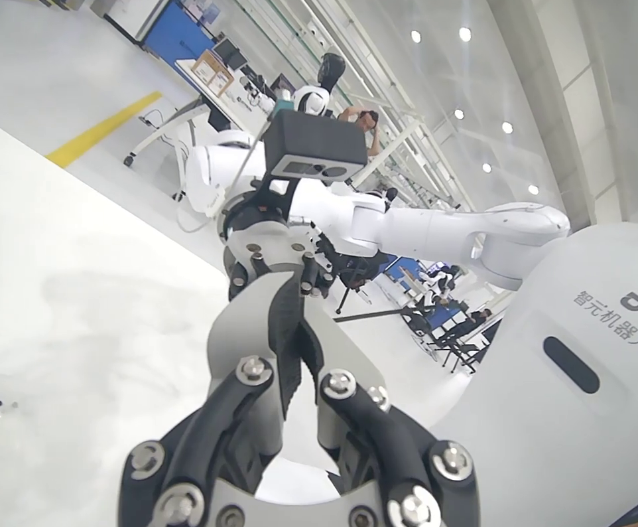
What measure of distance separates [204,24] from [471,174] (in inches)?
200.05

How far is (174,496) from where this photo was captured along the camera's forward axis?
0.054m

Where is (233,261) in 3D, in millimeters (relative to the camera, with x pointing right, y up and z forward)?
(-71, 2, 260)

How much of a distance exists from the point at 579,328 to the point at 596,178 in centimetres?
626.1

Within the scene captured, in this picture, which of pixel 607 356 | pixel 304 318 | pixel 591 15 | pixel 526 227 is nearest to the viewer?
pixel 304 318

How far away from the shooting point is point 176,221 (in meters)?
2.091

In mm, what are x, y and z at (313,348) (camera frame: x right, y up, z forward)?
(-2, -28, 103)

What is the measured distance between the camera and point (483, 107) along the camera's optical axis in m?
5.336

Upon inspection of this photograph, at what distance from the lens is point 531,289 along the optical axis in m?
0.392

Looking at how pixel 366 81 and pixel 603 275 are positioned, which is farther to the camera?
pixel 366 81

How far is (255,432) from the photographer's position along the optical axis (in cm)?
8.3

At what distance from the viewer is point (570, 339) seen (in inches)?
12.64

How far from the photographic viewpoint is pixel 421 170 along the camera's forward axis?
6289 mm

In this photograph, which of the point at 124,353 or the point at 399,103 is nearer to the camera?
the point at 124,353

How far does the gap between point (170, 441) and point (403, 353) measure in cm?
430.0

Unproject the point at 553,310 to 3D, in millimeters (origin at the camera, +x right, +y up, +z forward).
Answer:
(254, -51, 349)

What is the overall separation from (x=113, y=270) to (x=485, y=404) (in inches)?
22.44

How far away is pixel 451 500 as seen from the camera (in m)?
0.062

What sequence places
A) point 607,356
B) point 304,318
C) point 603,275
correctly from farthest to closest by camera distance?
point 603,275, point 607,356, point 304,318

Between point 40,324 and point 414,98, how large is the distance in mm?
6365

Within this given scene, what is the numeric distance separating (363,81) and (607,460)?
21.278 feet

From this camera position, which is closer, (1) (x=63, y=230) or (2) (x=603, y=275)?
(2) (x=603, y=275)

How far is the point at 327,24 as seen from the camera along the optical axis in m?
5.225
